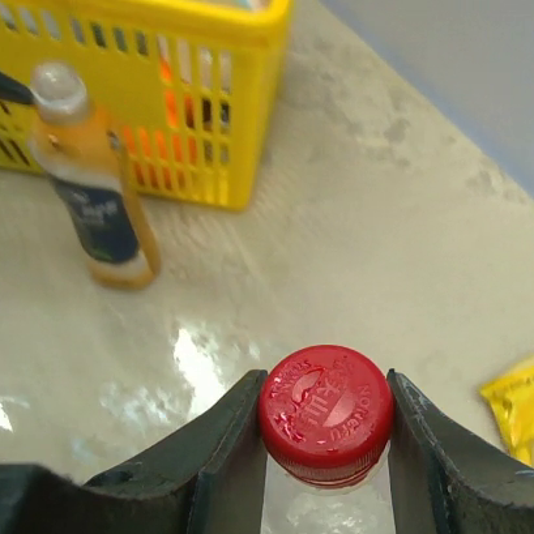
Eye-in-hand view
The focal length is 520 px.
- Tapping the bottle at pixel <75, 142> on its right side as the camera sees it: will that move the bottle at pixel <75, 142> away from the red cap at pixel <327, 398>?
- Yes.
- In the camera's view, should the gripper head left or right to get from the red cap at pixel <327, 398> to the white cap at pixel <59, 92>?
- Left.
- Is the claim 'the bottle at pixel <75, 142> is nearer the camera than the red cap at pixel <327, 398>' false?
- Yes.
